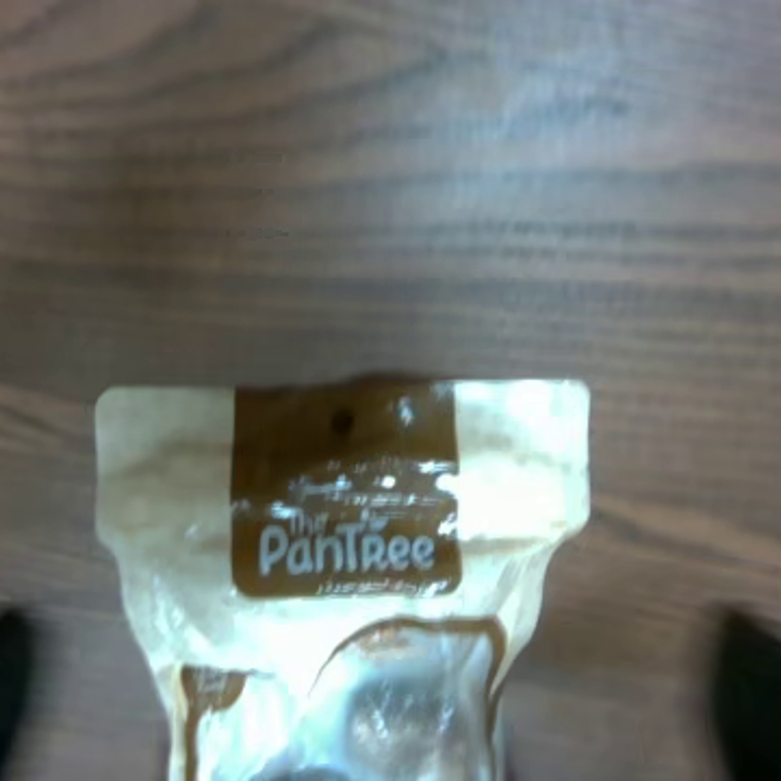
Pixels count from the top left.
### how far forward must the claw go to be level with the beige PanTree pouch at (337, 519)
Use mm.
103

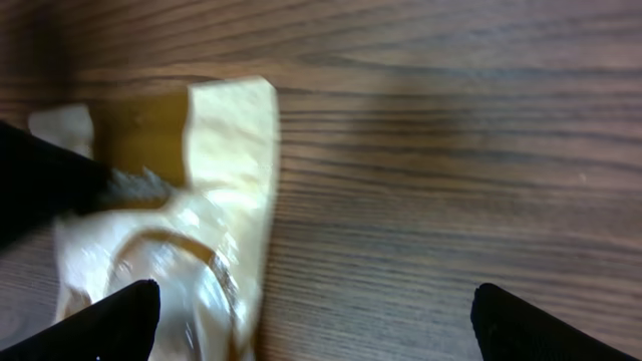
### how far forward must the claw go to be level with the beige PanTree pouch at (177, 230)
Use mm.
70

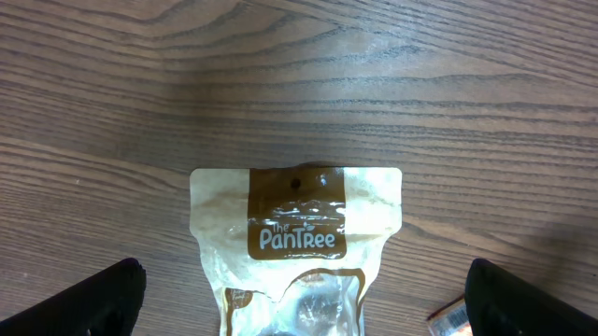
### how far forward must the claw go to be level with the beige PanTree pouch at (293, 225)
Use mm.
105

